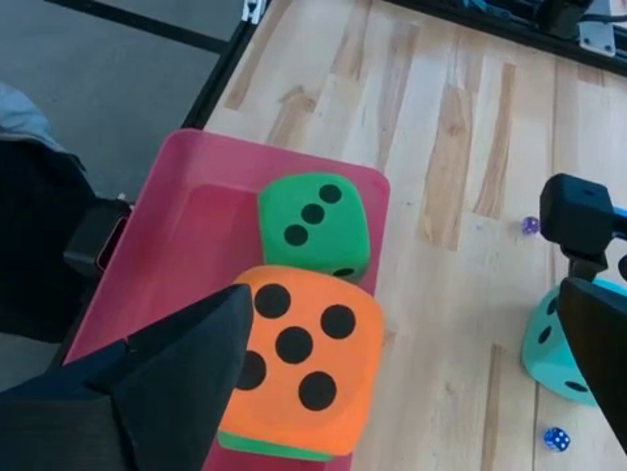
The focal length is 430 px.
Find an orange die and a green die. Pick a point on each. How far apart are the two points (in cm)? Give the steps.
Orange die: at (301, 399), depth ≈ 18.8 cm
Green die: at (312, 213), depth ≈ 31.4 cm
Gap in the image plane ≈ 8.9 cm
Depth gap = 31.4 − 18.8 = 12.6 cm
Total distance = √(gap in the image plane² + depth gap²) = √(8.9² + 12.6²) = 15.4 cm
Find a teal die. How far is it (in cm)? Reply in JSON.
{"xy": [550, 365], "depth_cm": 33.8}
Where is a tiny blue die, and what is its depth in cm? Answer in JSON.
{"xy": [555, 437], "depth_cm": 34.9}
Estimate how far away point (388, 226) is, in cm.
41.4
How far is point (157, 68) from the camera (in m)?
1.420
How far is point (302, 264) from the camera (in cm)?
29.9
